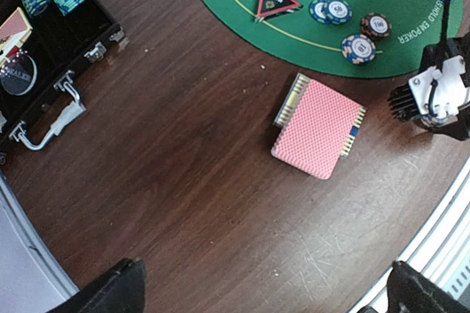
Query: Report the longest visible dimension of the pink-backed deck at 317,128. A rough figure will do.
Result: 93 mm
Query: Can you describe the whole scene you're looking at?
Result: I'm looking down at a dark brown wooden surface with a pink-backed deck of cards on it, near a green poker mat holding a few chips. An open black case with metal latches sits in the top left corner. Dark gripper parts show at the bottom edges, and another robotic gripper reaches in from the right.
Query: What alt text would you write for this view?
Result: Playing cards, poker chips and an open black case on a wooden table, with robot grippers at the edges.
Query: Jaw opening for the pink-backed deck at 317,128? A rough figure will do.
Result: 64 mm
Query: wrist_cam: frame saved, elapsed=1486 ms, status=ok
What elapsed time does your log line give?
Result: The elapsed time is 1486 ms.
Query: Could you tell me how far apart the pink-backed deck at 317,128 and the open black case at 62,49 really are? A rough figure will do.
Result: 351 mm
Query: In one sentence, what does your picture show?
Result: It shows a wooden tabletop set with poker items, including cards, chips on a green mat and an open case, with robotic grippers around it.
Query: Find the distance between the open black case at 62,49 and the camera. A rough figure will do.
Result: 339 mm
